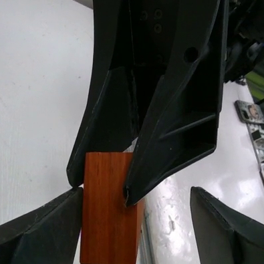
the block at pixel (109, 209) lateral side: left
